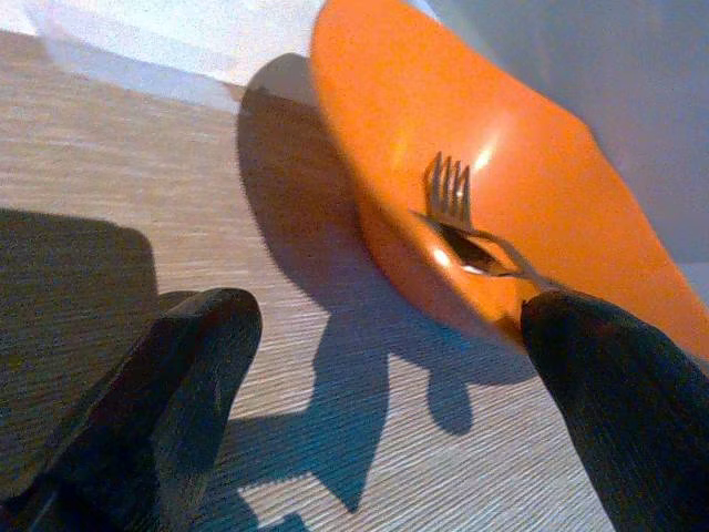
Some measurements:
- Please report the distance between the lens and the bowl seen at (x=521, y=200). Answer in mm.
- 234 mm.
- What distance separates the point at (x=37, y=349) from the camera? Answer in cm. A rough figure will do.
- 10 cm.
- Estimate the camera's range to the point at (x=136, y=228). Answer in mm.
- 130 mm.
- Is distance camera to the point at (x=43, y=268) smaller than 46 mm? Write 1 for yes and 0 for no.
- 0
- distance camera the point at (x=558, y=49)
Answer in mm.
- 259 mm.
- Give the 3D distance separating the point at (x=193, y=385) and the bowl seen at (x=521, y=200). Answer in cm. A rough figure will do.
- 21 cm.
